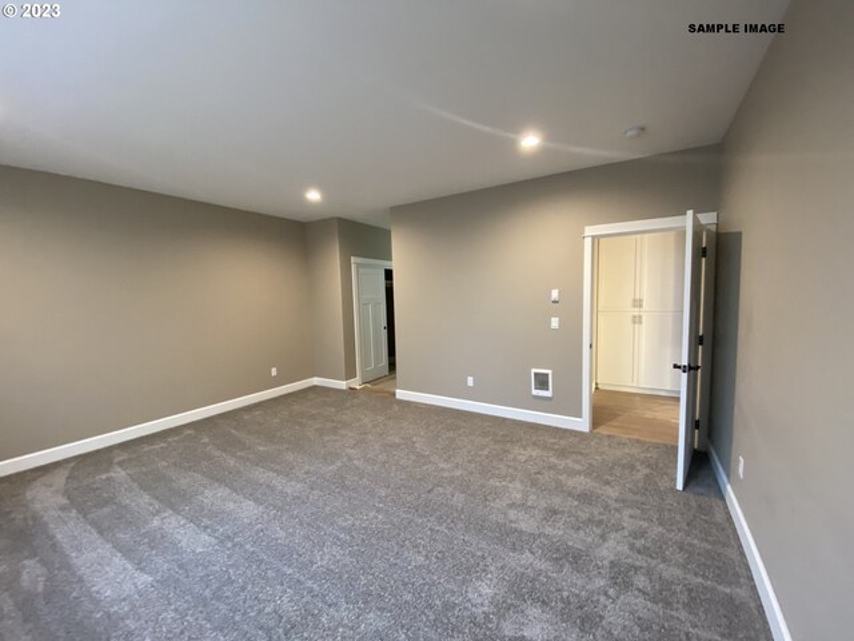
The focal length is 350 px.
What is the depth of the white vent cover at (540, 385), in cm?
389.3
